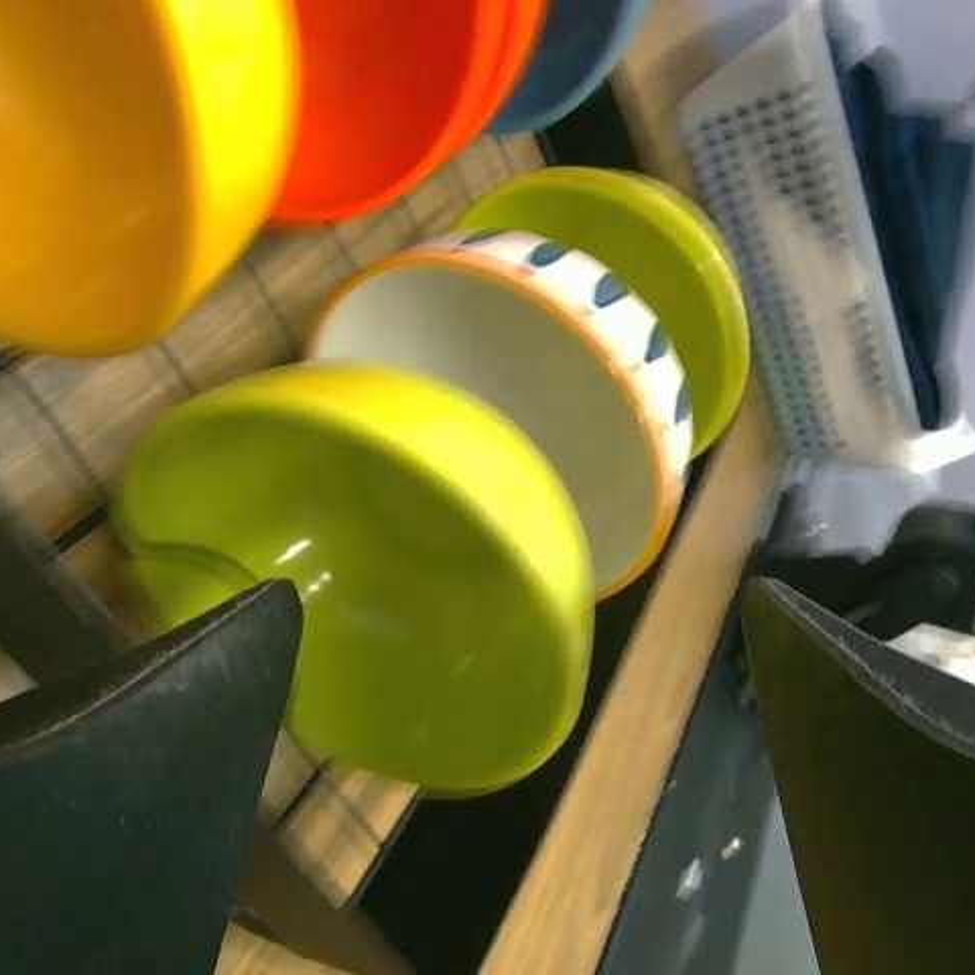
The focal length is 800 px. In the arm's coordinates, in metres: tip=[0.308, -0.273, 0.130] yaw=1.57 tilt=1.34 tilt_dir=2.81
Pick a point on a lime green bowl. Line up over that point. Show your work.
Lime green bowl: at (421, 527)
Where the gripper would land: (517, 597)
Offset right in the picture ≈ 0.003 m
Offset up in the picture ≈ 0.019 m
Picture right, in the arm's axes = (cos(yaw), sin(yaw)) = (cos(1.57), sin(1.57)) = (0.001, 1.000)
Picture up, in the arm's axes = (-sin(yaw), cos(yaw)) = (-1.000, 0.001)
Move = offset right × picture right + offset up × picture up = 0.003 × (0.001, 1.000) + 0.019 × (-1.000, 0.001) = (-0.019, 0.003) m
Target = tip + move = (0.308, -0.273) + (-0.019, 0.003) = (0.289, -0.270) m
Length of the move = √((-0.019)² + 0.003²) = 0.019 m
Lined up to begin with (within 0.02 m)? 0.019 < 0.02, so yes
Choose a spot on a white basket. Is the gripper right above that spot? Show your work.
White basket: at (764, 131)
Where the gripper would land: (517, 597)
Offset right in the picture ≈ 0.283 m
Offset up in the picture ≈ 0.328 m
Picture right, in the arm's axes = (cos(yaw), sin(yaw)) = (cos(1.57), sin(1.57)) = (0.001, 1.000)
Picture up, in the arm's axes = (-sin(yaw), cos(yaw)) = (-1.000, 0.001)
Move = offset right × picture right + offset up × picture up = 0.283 × (0.001, 1.000) + 0.328 × (-1.000, 0.001) = (-0.328, 0.283) m
Target = tip + move = (0.308, -0.273) + (-0.328, 0.283) = (-0.020, 0.010) m
Length of the move = √((-0.328)² + 0.283²) = 0.433 m
Lined up (within 0.02 m)? 0.433 ≥ 0.02, so no
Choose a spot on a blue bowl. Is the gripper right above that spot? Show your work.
Blue bowl: at (583, 39)
Where the gripper would land: (517, 597)
Offset right in the picture ≈ 0.054 m
Offset up in the picture ≈ 0.192 m
Picture right, in the arm's axes = (cos(yaw), sin(yaw)) = (cos(1.57), sin(1.57)) = (0.001, 1.000)
Picture up, in the arm's axes = (-sin(yaw), cos(yaw)) = (-1.000, 0.001)
Move = offset right × picture right + offset up × picture up = 0.054 × (0.001, 1.000) + 0.192 × (-1.000, 0.001) = (-0.192, 0.054) m
Target = tip + move = (0.308, -0.273) + (-0.192, 0.054) = (0.116, -0.219) m
Length of the move = √((-0.192)² + 0.054²) = 0.199 m
Lined up (within 0.02 m)? 0.199 ≥ 0.02, so no
